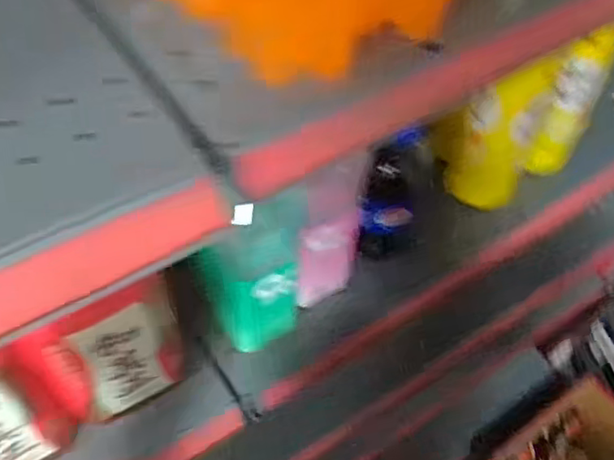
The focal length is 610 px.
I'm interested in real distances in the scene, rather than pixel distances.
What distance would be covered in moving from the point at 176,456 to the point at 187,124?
11.66 inches

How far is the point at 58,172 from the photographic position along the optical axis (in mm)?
256

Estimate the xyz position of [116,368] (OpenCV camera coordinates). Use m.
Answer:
(-0.127, 0.093, 0.398)

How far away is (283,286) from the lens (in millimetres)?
456

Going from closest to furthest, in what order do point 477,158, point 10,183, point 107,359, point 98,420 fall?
point 10,183 → point 107,359 → point 98,420 → point 477,158

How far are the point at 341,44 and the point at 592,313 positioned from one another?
4.610ft

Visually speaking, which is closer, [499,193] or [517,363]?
[499,193]

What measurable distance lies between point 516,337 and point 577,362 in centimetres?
31.6

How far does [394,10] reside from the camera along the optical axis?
11.86 inches

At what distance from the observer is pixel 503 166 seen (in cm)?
58.7

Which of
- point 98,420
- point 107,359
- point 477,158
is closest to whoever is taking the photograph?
point 107,359

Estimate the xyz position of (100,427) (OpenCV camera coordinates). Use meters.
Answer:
(-0.157, 0.150, 0.449)

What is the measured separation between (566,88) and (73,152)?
0.470 meters

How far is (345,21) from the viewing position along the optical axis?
0.288 metres

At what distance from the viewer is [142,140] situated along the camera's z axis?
0.270 metres

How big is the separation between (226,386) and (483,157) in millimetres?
318

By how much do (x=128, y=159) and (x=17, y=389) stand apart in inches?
7.04

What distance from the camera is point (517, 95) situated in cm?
52.1

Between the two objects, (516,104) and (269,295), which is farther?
(516,104)

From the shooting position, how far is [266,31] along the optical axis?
0.293 metres

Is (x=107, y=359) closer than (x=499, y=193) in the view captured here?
Yes

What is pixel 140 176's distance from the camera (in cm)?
25.9

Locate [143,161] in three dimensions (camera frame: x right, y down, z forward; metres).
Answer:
(-0.070, -0.028, 0.264)
